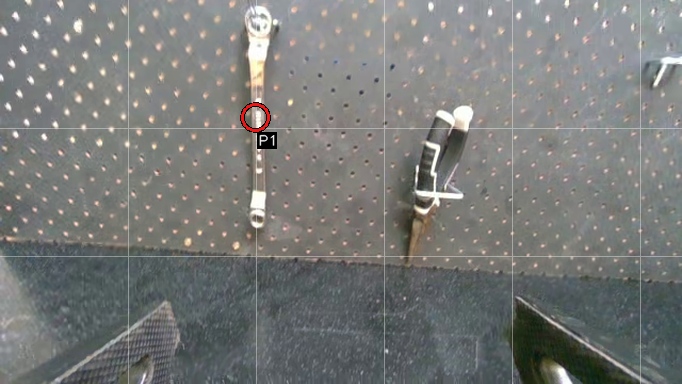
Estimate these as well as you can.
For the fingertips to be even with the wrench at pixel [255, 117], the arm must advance 24.6 cm.
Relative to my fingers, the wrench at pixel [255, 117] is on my left.
